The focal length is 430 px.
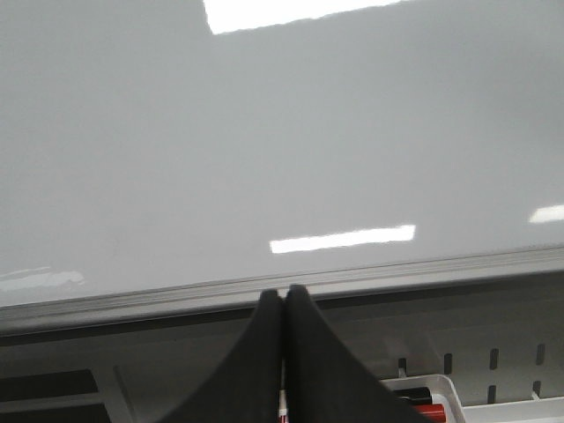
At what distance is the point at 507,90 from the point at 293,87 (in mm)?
156

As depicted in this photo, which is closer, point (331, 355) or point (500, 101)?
point (331, 355)

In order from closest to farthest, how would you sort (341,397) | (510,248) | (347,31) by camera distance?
1. (341,397)
2. (510,248)
3. (347,31)

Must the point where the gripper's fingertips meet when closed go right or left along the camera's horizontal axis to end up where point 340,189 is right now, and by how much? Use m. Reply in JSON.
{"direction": "right", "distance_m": 0.040}

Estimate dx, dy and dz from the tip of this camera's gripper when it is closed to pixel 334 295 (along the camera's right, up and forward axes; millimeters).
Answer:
(34, -34, 188)

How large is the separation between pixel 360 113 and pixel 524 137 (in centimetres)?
11.7

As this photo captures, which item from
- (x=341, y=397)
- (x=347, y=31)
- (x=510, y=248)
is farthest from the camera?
(x=347, y=31)

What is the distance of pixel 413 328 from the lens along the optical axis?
359 mm

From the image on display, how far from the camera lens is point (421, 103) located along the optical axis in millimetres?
321

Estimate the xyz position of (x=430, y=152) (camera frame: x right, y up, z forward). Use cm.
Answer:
(10.6, 3.6, 31.6)

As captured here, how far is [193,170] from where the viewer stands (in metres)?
0.327

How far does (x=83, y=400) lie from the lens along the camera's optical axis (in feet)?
1.299

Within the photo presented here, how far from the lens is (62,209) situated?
0.331 metres

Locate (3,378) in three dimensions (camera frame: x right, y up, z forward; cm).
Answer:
(-24.6, -15.3, 37.8)

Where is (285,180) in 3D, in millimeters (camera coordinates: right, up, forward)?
(0, 16, 321)

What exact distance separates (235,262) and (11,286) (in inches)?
6.70

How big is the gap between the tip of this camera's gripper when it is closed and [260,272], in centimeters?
19.8

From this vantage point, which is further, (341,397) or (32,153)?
(32,153)

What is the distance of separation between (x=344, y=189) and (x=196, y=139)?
11.8 centimetres

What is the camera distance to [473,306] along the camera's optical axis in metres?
0.345

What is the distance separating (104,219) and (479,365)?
34.0 cm

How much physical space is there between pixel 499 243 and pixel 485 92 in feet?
0.362

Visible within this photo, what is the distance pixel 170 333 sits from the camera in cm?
33.2

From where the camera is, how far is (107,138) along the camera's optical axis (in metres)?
0.336

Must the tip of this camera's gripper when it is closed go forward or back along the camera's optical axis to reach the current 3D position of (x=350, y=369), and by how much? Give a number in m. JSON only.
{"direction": "back", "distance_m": 0.042}

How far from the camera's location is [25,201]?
0.334m

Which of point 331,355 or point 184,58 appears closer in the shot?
point 331,355
